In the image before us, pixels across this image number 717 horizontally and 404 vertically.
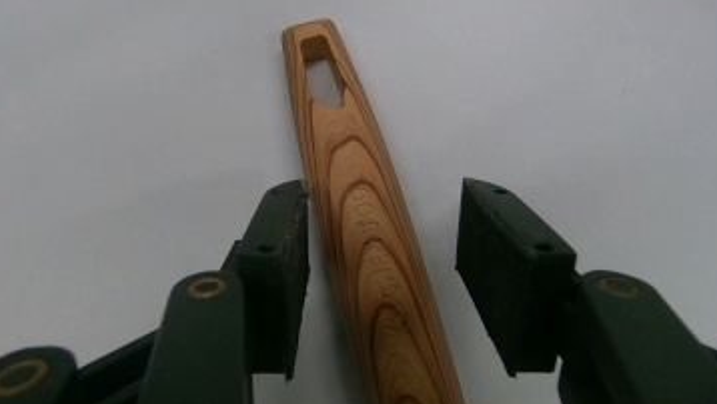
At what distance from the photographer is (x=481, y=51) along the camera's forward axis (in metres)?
0.13

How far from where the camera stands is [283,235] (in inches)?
2.91

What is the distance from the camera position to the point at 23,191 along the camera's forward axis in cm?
11.6

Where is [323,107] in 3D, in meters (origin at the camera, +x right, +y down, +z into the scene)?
(-0.009, -0.024, 0.111)

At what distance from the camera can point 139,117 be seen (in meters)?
0.12

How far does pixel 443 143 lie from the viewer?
0.412ft

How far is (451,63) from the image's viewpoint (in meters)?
0.13

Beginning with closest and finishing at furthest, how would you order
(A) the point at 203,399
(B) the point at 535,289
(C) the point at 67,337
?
(A) the point at 203,399
(B) the point at 535,289
(C) the point at 67,337

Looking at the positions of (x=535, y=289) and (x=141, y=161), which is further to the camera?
(x=141, y=161)

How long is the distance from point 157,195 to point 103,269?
0.95 inches

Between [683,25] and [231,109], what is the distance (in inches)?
5.53

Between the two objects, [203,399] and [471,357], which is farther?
[471,357]

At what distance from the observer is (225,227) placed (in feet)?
0.39

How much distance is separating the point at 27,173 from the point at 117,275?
0.04m

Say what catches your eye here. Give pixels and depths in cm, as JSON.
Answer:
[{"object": "wooden handle", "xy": [367, 225], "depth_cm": 10.2}]

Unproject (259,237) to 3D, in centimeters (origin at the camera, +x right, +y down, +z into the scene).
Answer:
(-1.7, 0.6, 7.3)

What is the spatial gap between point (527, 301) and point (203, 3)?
120mm

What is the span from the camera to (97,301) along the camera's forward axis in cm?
11.3
